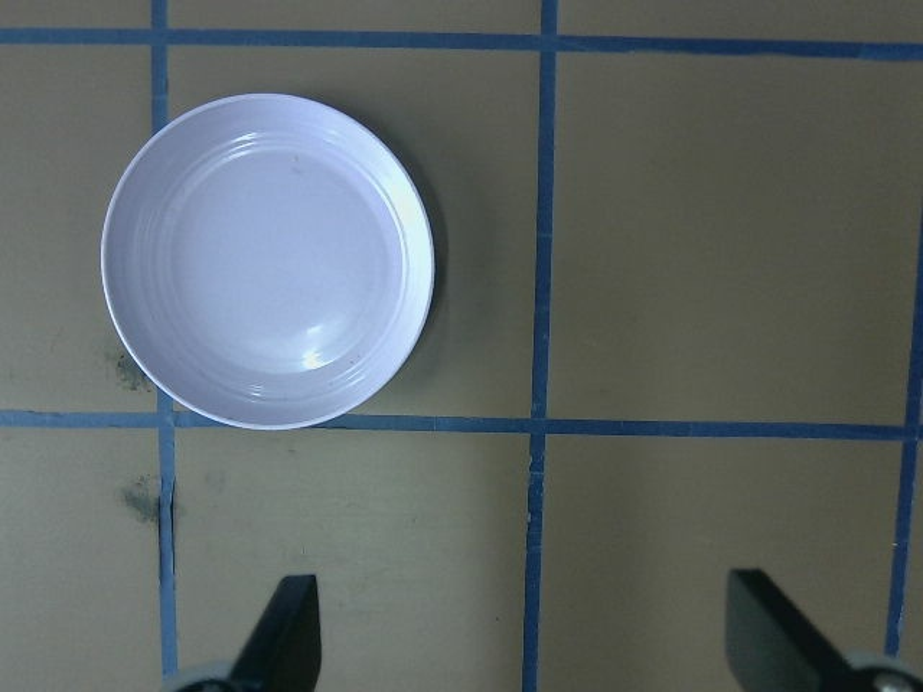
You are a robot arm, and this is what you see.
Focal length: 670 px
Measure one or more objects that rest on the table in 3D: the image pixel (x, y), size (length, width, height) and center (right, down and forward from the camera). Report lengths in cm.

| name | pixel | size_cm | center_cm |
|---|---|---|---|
| white plate | [267, 261] | [19.4, 19.2, 2.6] | [-11.6, -5.0, 41.2] |

